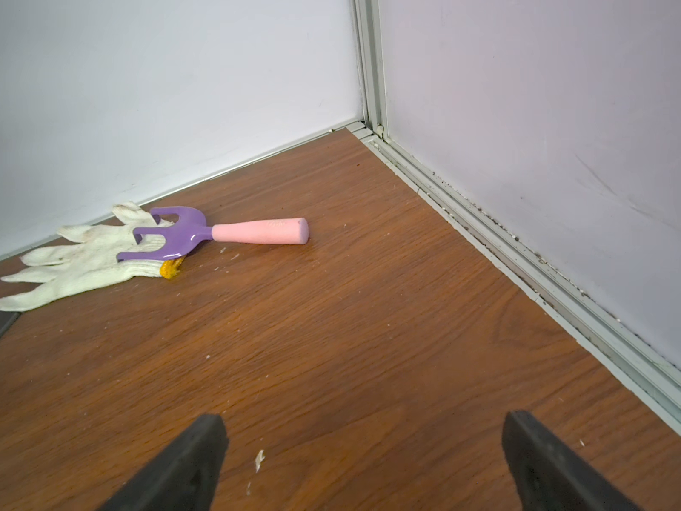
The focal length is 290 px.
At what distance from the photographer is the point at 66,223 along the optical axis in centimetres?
43.7

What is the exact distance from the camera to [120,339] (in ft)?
0.913

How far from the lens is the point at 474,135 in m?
0.346

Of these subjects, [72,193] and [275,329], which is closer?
[275,329]

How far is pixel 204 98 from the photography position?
16.61 inches

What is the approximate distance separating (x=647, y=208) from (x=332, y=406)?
0.275 m

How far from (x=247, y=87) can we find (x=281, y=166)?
118 millimetres

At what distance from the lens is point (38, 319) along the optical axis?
0.314 meters

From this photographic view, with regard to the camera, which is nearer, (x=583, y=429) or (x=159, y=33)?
(x=583, y=429)

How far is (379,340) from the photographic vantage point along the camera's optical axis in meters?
0.233

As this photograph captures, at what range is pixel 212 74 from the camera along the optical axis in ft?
1.346

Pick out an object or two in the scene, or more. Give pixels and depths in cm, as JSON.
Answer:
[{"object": "purple-and-pink rake", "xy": [218, 232], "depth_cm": 33.7}, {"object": "white glove", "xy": [80, 261], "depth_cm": 35.7}]

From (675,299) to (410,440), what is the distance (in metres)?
0.234

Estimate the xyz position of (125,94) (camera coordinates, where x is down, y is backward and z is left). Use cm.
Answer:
(-19.6, -38.5, 28.1)

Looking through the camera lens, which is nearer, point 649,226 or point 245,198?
point 649,226

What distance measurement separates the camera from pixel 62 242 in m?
0.413

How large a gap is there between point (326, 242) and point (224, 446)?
0.231 metres

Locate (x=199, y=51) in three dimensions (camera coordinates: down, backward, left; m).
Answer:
(-0.255, -0.392, 0.188)
